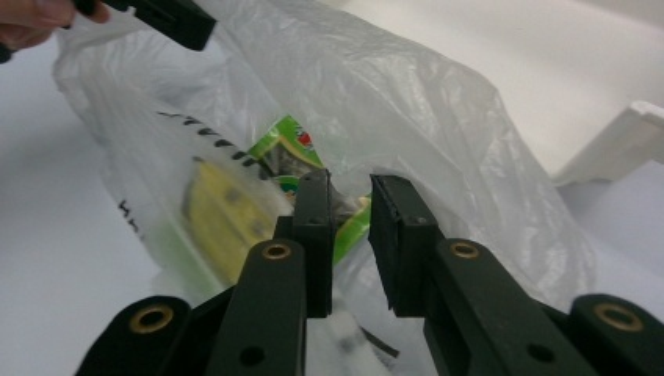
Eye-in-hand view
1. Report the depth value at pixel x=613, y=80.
Depth: 25.5 cm.
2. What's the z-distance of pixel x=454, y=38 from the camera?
I'd estimate 30.2 cm.
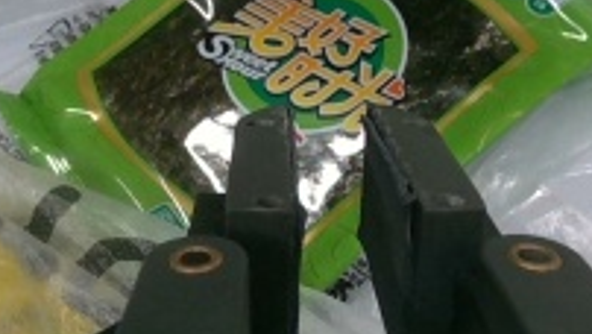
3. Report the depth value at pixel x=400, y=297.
Depth: 8.2 cm.
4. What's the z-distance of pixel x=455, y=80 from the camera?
I'd estimate 15.7 cm.
